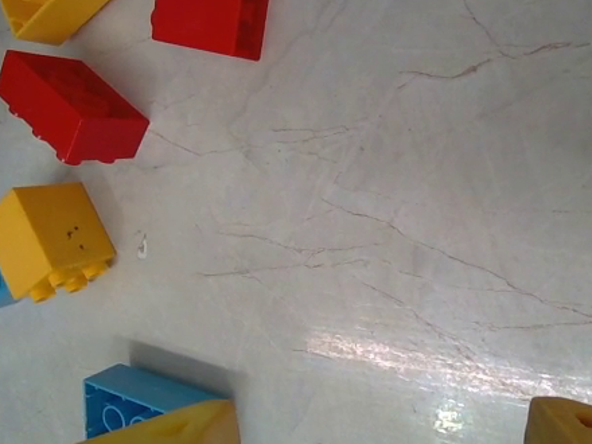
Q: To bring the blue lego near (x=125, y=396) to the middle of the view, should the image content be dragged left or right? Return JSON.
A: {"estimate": "right"}
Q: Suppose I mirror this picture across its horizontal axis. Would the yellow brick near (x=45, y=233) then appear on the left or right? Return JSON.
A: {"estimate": "left"}
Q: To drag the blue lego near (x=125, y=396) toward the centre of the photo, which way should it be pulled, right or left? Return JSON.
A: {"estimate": "right"}
